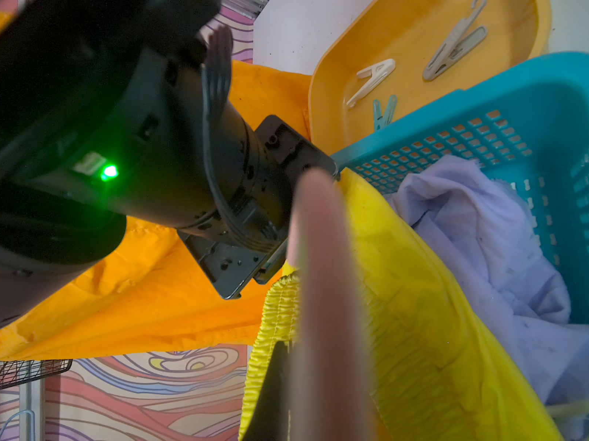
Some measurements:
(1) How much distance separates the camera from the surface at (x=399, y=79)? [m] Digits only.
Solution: 0.317
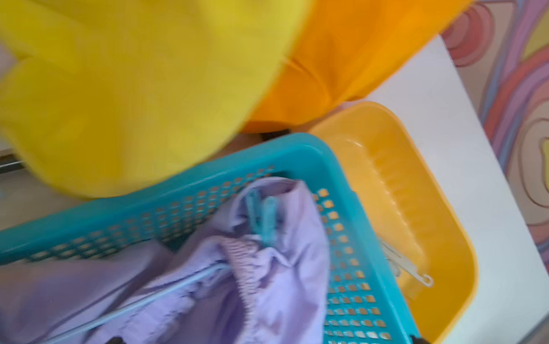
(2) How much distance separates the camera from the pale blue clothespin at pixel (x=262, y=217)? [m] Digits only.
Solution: 0.239
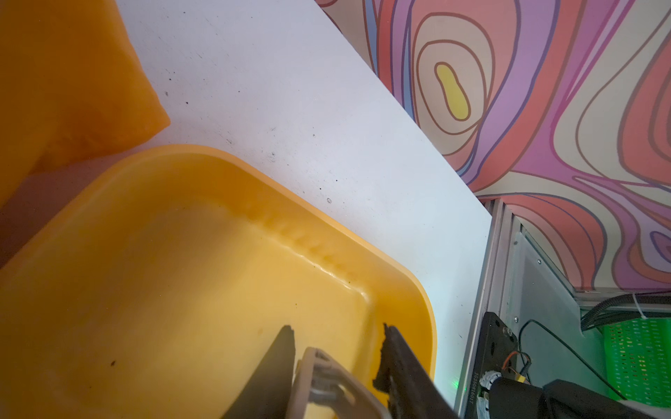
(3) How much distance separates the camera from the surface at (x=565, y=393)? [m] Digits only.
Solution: 0.215
